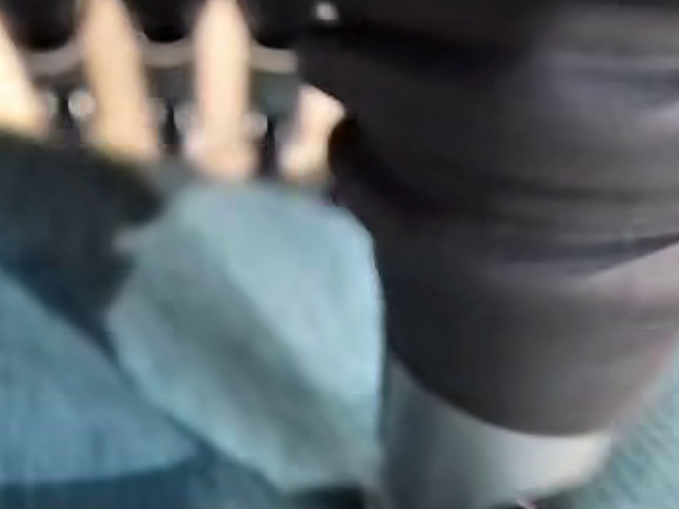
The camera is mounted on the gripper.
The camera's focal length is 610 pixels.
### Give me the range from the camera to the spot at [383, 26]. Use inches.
about 2.6 inches

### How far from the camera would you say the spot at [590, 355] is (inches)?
about 2.9 inches

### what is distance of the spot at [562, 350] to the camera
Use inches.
about 2.9 inches

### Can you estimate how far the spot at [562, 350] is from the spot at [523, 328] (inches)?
about 0.2 inches

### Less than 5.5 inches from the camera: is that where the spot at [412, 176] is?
yes

